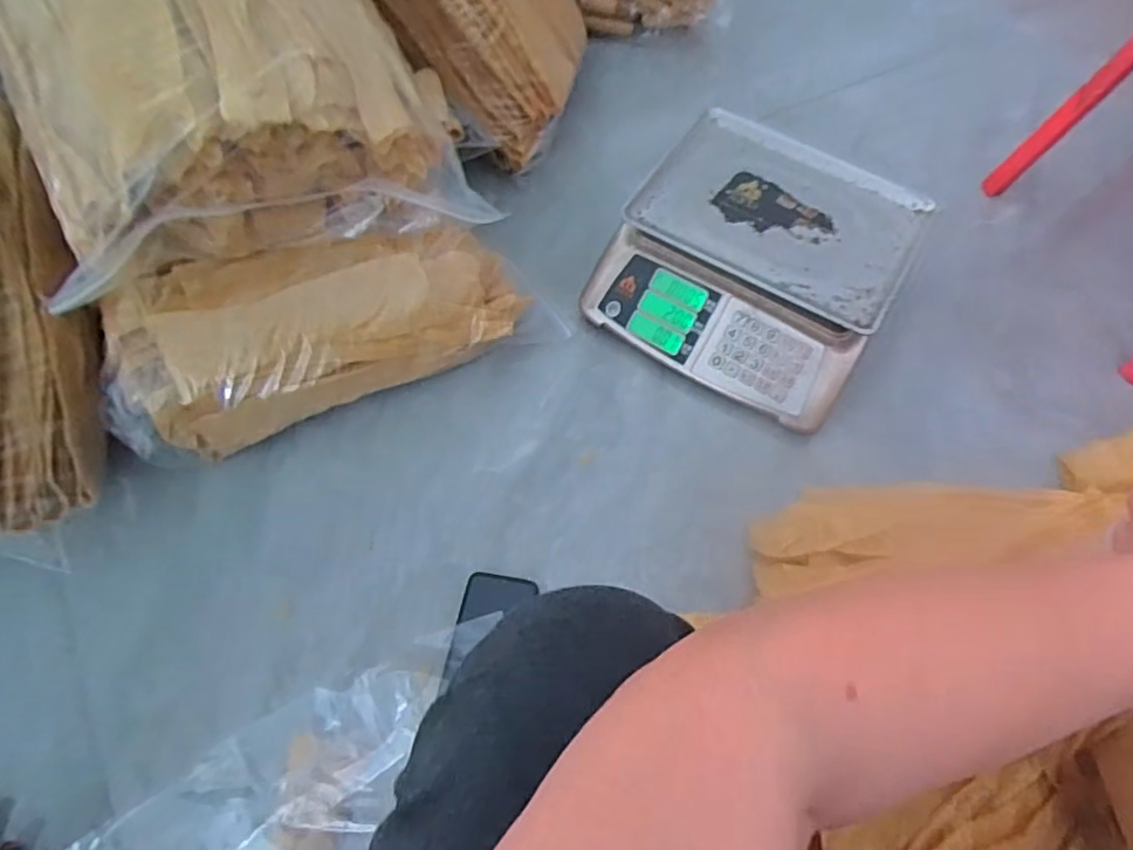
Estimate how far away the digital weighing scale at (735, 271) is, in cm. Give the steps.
Edges: (629, 200), (879, 327)
Actual size ~ 36.1 cm
Size in the image = sqrt((879 - 629)**2 + (327 - 200)**2) = 280 px
Focal length ~ 680 px
Depth = focal length * actual size / size in the image = 680 * 36.1 / 280 = 87.7 cm
